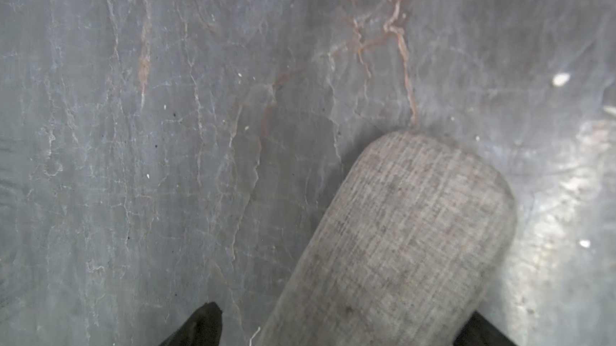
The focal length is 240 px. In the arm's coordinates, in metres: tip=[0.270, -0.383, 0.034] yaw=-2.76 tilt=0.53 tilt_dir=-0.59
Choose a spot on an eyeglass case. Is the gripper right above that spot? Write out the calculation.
Eyeglass case: pixel (398, 240)
Spot straight below the gripper: (339, 311)
Gap right in the picture ≈ 0.023 m
Gap up in the picture ≈ 0.030 m
Picture right, in the arm's axes = (cos(yaw), sin(yaw)) = (cos(-2.76), sin(-2.76)) = (-0.928, -0.372)
Picture up, in the arm's axes = (-sin(yaw), cos(yaw)) = (0.372, -0.928)
Move = gap right · picture right + gap up · picture up = 0.023 · (-0.928, -0.372) + 0.030 · (0.372, -0.928) = (-0.010, -0.036) m
Goal = tip + move = (0.270, -0.383) + (-0.010, -0.036) = (0.260, -0.419) m
Length of the move = √((-0.010)² + (-0.036)²) = 0.037 m
Lined up (within 0.02 m)? 0.037 ≥ 0.02, so no
